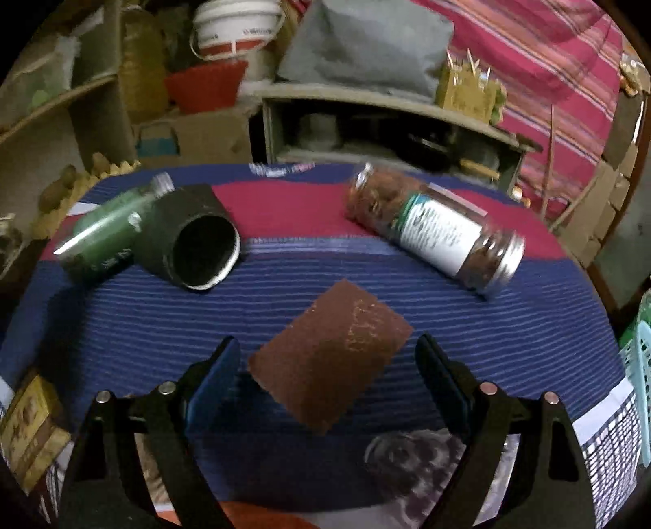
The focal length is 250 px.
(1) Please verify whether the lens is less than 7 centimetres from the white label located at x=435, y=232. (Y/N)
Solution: N
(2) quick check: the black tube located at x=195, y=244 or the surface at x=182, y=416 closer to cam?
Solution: the surface at x=182, y=416
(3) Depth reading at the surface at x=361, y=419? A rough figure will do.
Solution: around 11 centimetres
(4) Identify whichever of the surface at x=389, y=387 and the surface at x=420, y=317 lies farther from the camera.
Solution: the surface at x=420, y=317
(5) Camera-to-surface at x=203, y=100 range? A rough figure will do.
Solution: around 46 centimetres
